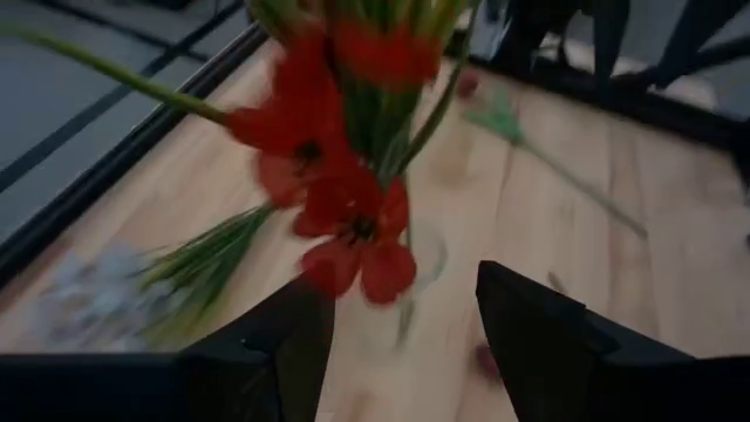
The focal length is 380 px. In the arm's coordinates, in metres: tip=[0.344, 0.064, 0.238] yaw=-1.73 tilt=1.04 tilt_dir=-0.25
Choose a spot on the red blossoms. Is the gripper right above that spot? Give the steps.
Red blossoms: at (350, 223)
Where the gripper would land: (407, 292)
Offset right in the picture ≈ -0.019 m
Offset up in the picture ≈ 0.017 m
Picture right, in the arm's axes = (cos(yaw), sin(yaw)) = (cos(-1.73), sin(-1.73)) = (-0.159, -0.987)
Picture up, in the arm's axes = (-sin(yaw), cos(yaw)) = (0.987, -0.159)
Move = offset right × picture right + offset up × picture up = -0.019 × (-0.159, -0.987) + 0.017 × (0.987, -0.159) = (0.020, 0.016) m
Goal = tip + move = (0.344, 0.064) + (0.020, 0.016) = (0.364, 0.080) m
Distance to move = √(0.020² + 0.016²) = 0.026 m
Lined up (within 0.02 m)? 0.026 ≥ 0.02, so no
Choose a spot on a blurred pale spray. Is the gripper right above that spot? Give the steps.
Blurred pale spray: at (81, 301)
Where the gripper would land: (407, 292)
Offset right in the picture ≈ -0.211 m
Offset up in the picture ≈ 0.078 m, after correcting for the viewing angle (in raw pixels, the point is below the landing spot)
Picture right, in the arm's axes = (cos(yaw), sin(yaw)) = (cos(-1.73), sin(-1.73)) = (-0.159, -0.987)
Picture up, in the arm's axes = (-sin(yaw), cos(yaw)) = (0.987, -0.159)
Move = offset right × picture right + offset up × picture up = -0.211 × (-0.159, -0.987) + 0.078 × (0.987, -0.159) = (0.111, 0.196) m
Goal = tip + move = (0.344, 0.064) + (0.111, 0.196) = (0.455, 0.260) m
Distance to move = √(0.111² + 0.196²) = 0.225 m
Lined up (within 0.02 m)? 0.225 ≥ 0.02, so no
